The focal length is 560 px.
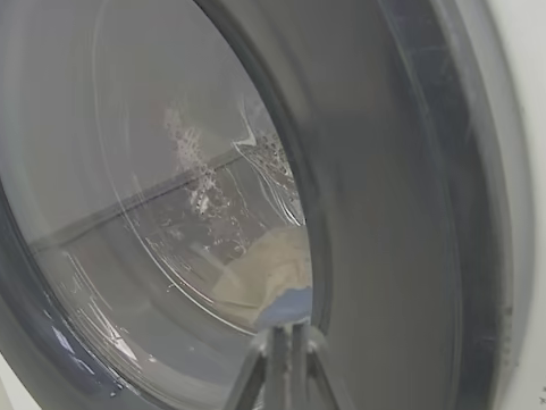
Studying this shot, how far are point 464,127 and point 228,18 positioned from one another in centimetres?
9.0

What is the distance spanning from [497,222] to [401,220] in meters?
0.030

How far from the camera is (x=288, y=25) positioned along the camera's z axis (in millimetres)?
188

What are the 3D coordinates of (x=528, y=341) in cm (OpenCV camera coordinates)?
(10.5, 5.6, 22.2)

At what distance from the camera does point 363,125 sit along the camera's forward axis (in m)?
0.182

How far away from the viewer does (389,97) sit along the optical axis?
6.81 inches

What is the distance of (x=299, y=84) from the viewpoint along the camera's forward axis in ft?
0.632

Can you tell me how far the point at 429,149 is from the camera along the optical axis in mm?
170

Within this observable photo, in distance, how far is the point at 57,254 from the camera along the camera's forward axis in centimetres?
42.6

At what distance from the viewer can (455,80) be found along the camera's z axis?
0.164 m

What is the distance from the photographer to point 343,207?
7.82 inches

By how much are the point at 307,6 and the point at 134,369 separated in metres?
0.330

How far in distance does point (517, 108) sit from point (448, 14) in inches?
2.13

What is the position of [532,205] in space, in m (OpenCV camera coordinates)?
(0.096, 0.000, 0.206)

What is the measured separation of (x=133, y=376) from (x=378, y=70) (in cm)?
33.5

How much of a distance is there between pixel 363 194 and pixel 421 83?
4.2cm

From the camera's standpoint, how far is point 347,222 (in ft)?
0.654

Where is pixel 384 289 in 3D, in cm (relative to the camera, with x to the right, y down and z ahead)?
(4.0, 3.0, 19.8)
